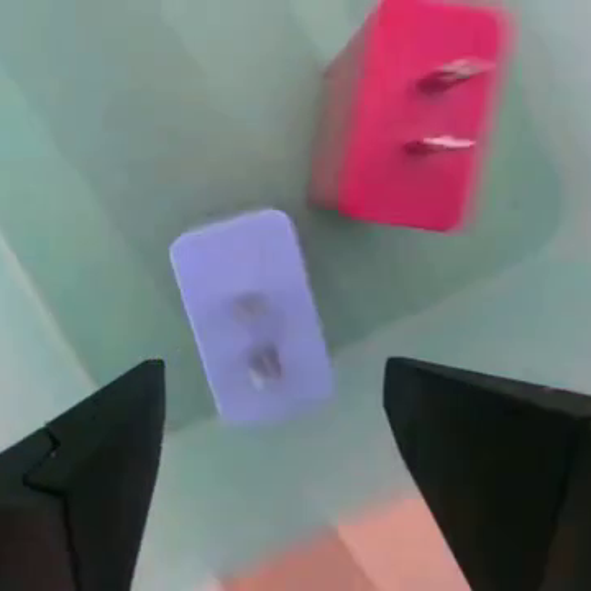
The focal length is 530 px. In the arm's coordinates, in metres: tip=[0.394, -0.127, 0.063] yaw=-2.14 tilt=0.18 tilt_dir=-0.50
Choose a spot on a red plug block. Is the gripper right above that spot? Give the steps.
Red plug block: pixel (412, 115)
Going straight down, the gripper lands at: (279, 365)
Error right in the picture ≈ 0.027 m
Error up in the picture ≈ 0.055 m
Picture right, in the arm's axes = (cos(yaw), sin(yaw)) = (cos(-2.14), sin(-2.14)) = (-0.539, -0.842)
Picture up, in the arm's axes = (-sin(yaw), cos(yaw)) = (0.842, -0.539)
Move = error right × picture right + error up × picture up = 0.027 × (-0.539, -0.842) + 0.055 × (0.842, -0.539) = (0.032, -0.052) m
Goal = tip + move = (0.394, -0.127) + (0.032, -0.052) = (0.426, -0.179) m
Length of the move = √(0.032² + (-0.052)²) = 0.061 m
Lined up (within 0.02 m)? 0.061 ≥ 0.02, so no
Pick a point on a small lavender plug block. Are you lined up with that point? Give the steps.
Small lavender plug block: pixel (250, 317)
Going straight down, the gripper lands at: (279, 365)
Error right in the picture ≈ -0.007 m
Error up in the picture ≈ 0.011 m
Picture right, in the arm's axes = (cos(yaw), sin(yaw)) = (cos(-2.14), sin(-2.14)) = (-0.539, -0.842)
Picture up, in the arm's axes = (-sin(yaw), cos(yaw)) = (0.842, -0.539)
Move = error right × picture right + error up × picture up = -0.007 × (-0.539, -0.842) + 0.011 × (0.842, -0.539) = (0.013, 0.000) m
Goal = tip + move = (0.394, -0.127) + (0.013, 0.000) = (0.407, -0.127) m
Length of the move = √(0.013² + 0.000²) = 0.013 m
Lined up (within 0.02 m)? 0.013 < 0.02, so yes
